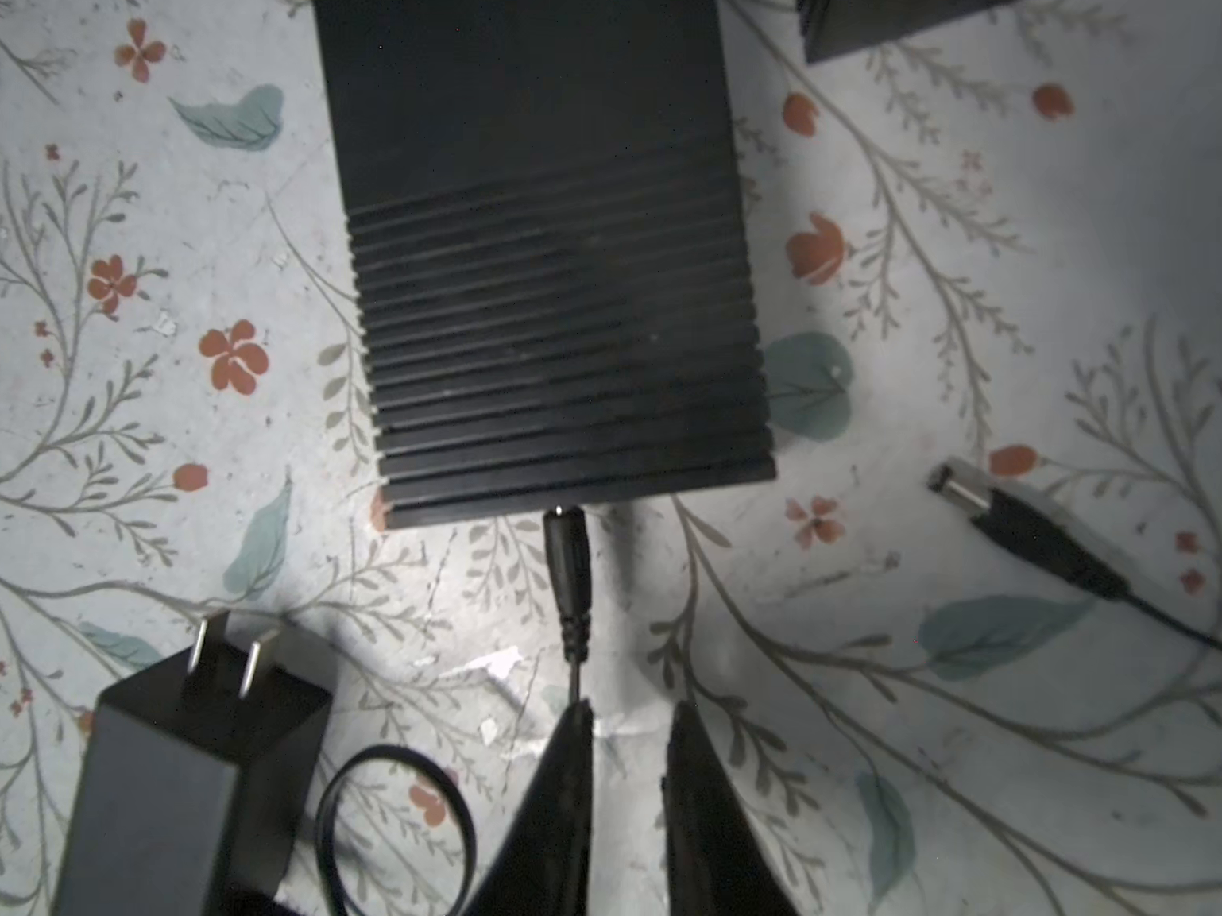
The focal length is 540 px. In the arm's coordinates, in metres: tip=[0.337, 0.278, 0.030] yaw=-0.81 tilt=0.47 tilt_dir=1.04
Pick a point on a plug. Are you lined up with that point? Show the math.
Plug: at (209, 728)
Where the gripper would land: (636, 679)
Gap right in the picture ≈ -0.081 m
Gap up in the picture ≈ -0.004 m
Picture right, in the arm's axes = (cos(yaw), sin(yaw)) = (cos(-0.81), sin(-0.81)) = (0.689, -0.724)
Picture up, in the arm's axes = (-sin(yaw), cos(yaw)) = (0.724, 0.689)
Move = gap right × picture right + gap up × picture up = -0.081 × (0.689, -0.724) + (-0.004) × (0.724, 0.689) = (-0.059, 0.056) m
Target = tip + move = (0.337, 0.278) + (-0.059, 0.056) = (0.278, 0.334) m
Distance to move = √((-0.059)² + 0.056²) = 0.081 m
Lined up (within 0.02 m)? 0.081 ≥ 0.02, so no
